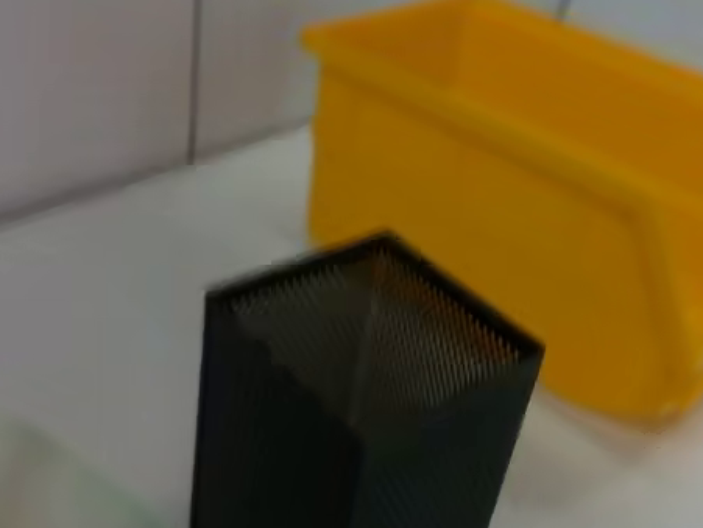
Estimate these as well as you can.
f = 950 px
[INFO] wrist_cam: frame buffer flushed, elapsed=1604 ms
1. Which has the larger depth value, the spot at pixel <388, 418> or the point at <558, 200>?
the point at <558, 200>
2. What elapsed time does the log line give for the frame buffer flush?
The log line gives an elapsed time of 1604 ms.
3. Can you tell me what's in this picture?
The picture shows an open black mesh container in the foreground, with a yellow plastic bin behind it on a white surface against a pale wall with dark seams.
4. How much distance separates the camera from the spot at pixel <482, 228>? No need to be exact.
about 412 mm
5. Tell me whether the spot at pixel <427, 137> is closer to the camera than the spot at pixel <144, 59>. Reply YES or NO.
YES
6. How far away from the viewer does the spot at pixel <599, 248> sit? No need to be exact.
about 373 mm
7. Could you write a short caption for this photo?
A black mesh holder stands in front of a yellow plastic bin on a white surface.
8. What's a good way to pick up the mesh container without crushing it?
Grip opposite sides gently.
